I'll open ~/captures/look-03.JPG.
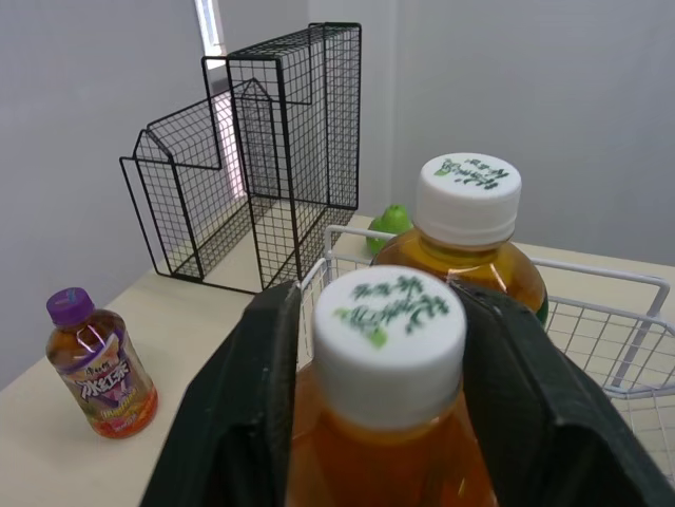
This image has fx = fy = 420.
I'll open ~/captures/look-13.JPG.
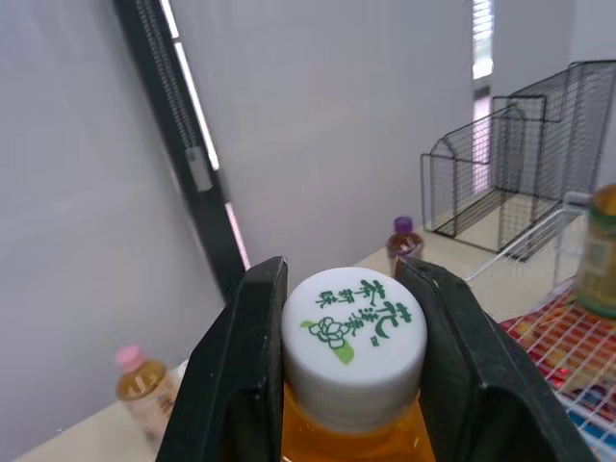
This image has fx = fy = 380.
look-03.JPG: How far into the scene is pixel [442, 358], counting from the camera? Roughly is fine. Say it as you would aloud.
seven centimetres
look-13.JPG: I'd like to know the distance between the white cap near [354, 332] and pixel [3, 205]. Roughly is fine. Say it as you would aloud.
sixty-six centimetres
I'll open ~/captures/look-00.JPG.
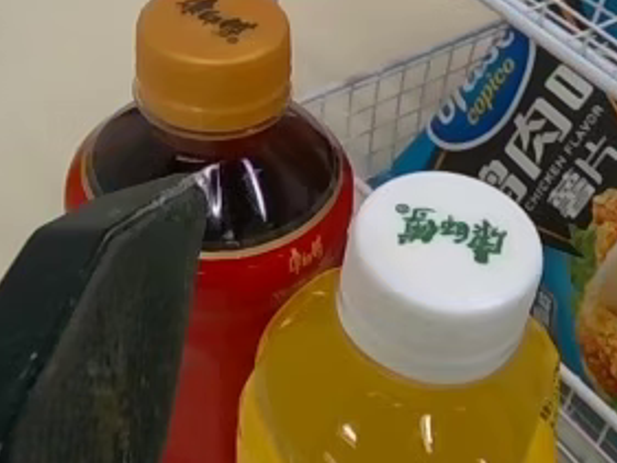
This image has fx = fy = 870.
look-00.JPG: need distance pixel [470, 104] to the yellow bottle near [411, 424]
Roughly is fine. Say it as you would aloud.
seventeen centimetres
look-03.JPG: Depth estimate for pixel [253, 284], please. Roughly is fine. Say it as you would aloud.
fifty-five centimetres
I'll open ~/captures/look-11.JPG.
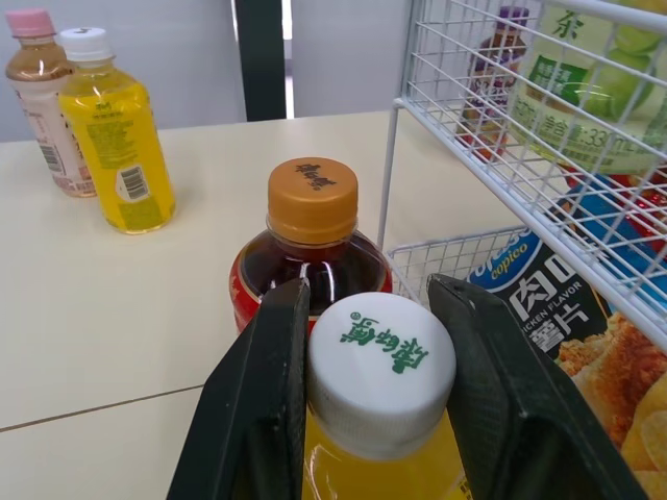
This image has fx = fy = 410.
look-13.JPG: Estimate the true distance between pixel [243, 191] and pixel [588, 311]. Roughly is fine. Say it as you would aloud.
sixty centimetres
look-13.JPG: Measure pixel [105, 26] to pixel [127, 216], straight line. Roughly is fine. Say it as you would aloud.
twenty-nine centimetres
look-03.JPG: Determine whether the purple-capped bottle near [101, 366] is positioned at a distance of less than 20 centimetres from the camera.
no
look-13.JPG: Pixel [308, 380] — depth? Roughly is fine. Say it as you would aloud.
seven centimetres
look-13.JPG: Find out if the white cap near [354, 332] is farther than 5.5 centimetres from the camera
yes
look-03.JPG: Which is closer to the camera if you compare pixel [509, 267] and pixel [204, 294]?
pixel [509, 267]
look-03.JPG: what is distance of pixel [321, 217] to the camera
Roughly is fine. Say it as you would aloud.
sixty-seven centimetres
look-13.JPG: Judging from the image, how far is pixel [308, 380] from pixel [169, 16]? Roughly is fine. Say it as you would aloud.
sixty-six centimetres
